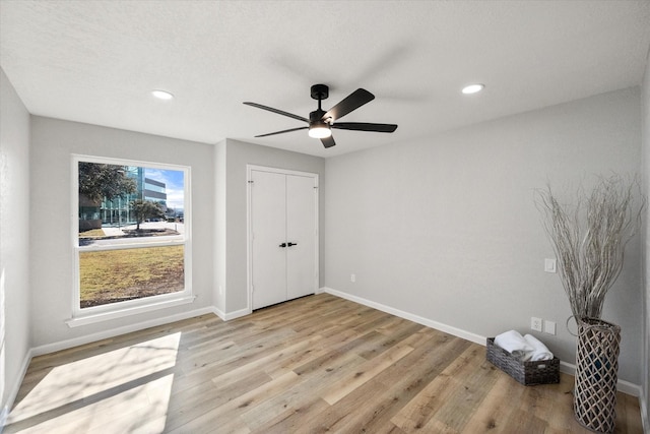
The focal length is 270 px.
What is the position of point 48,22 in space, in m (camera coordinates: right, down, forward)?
(-1.45, -1.02, 1.42)

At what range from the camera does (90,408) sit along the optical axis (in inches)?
79.6

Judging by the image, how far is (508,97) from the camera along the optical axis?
2320 millimetres

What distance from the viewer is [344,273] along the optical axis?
4578 mm

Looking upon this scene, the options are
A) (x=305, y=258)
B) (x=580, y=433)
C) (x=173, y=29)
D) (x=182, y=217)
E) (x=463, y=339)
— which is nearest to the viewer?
(x=173, y=29)

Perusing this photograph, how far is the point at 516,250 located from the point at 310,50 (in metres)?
2.66

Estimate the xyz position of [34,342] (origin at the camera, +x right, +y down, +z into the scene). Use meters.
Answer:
(-2.97, 1.27, 2.76)

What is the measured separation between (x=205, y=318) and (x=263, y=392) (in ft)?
6.24

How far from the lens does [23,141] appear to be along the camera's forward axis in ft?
8.04

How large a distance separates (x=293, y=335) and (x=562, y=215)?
2.94m

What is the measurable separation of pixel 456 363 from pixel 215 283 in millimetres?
3163

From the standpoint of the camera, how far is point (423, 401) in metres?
2.09

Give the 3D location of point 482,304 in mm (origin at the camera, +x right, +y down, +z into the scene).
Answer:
(1737, 961, 2977)

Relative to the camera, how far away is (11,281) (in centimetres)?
209

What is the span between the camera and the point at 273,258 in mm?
4211

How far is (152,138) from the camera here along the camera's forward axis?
3.43 metres

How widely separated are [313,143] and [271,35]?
7.63 feet

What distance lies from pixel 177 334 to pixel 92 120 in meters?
2.56

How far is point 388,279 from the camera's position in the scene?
3.92 m

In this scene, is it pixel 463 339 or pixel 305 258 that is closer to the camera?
pixel 463 339

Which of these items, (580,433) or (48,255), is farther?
(48,255)

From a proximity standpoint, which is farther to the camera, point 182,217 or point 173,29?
point 182,217

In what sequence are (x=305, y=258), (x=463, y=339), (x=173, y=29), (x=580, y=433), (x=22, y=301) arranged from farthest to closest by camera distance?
(x=305, y=258) → (x=463, y=339) → (x=22, y=301) → (x=580, y=433) → (x=173, y=29)
